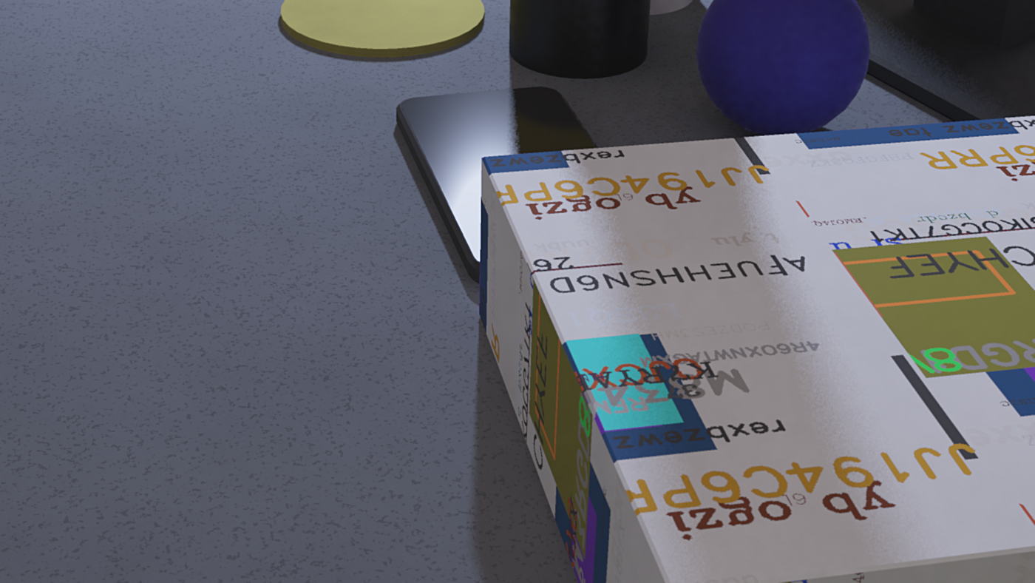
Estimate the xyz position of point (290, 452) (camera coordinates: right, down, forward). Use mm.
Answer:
(-65, 46, 512)

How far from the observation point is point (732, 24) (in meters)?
0.666

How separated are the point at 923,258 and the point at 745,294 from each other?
0.187ft

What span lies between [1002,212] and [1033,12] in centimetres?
26.4

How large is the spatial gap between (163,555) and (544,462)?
0.107 metres

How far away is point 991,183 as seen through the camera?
540 millimetres

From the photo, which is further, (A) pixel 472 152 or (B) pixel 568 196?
(A) pixel 472 152

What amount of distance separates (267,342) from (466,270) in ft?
0.251

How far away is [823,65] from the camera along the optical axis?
2.164 feet

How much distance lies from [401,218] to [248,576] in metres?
0.200

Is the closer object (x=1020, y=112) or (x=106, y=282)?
(x=106, y=282)

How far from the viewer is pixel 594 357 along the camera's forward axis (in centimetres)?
45.1

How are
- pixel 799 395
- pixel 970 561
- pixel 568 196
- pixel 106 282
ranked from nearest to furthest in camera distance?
pixel 970 561 < pixel 799 395 < pixel 568 196 < pixel 106 282

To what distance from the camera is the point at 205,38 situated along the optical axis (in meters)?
0.772

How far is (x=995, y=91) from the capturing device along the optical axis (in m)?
0.718

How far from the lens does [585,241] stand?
503 millimetres

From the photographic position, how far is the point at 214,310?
0.578 m

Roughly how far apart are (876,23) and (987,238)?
288 mm

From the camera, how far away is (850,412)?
17.03 inches

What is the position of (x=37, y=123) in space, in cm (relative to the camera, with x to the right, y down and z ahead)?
(-18.8, -6.6, 69.5)

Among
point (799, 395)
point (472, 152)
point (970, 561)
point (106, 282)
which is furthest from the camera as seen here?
point (472, 152)

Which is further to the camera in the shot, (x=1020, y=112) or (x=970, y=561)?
(x=1020, y=112)

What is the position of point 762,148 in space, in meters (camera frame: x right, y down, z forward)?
(0.077, -0.045, 0.558)
